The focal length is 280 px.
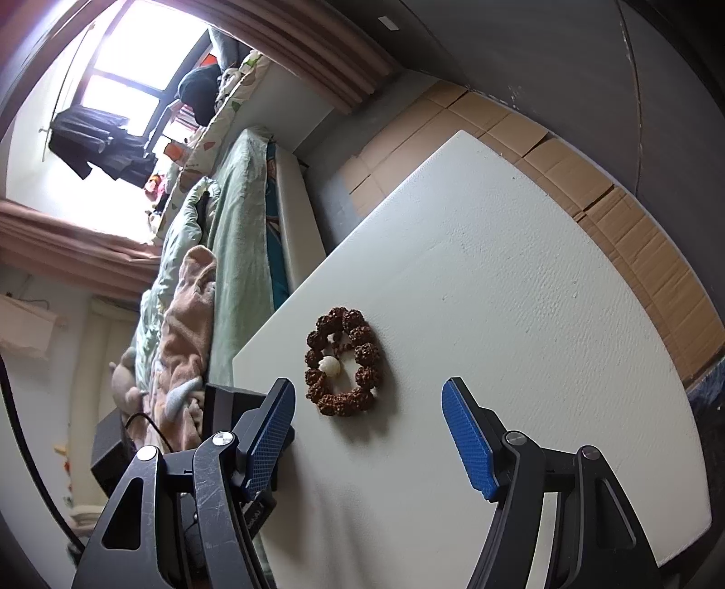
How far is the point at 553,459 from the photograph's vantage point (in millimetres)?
65

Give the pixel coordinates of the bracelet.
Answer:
[344, 362]

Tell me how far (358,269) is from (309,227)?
745 millimetres

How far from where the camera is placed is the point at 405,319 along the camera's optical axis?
0.205 meters

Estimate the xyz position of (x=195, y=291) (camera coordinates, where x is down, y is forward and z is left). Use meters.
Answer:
(-0.045, 0.525, 0.371)

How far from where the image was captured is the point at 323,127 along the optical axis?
4.487 feet

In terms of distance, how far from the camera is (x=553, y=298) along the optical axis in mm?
132

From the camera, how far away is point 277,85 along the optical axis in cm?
106.9

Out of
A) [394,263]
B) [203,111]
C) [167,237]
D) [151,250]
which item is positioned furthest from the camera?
[151,250]

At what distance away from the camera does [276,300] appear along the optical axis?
59.6cm

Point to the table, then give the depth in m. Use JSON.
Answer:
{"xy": [520, 295], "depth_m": 0.147}

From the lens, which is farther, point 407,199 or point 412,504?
point 407,199

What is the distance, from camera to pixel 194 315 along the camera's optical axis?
19.84 inches

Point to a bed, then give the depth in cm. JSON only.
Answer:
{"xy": [236, 236], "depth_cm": 61.5}

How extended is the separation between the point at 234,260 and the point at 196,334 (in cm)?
18.3

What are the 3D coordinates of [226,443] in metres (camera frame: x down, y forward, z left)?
(0.040, 0.070, 0.043)

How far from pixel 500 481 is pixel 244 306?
521 mm

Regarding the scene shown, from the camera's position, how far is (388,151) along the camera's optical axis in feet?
3.250

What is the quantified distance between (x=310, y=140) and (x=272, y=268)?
3.903ft

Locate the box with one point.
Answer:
(226,403)

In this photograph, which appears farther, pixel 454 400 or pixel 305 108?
pixel 305 108
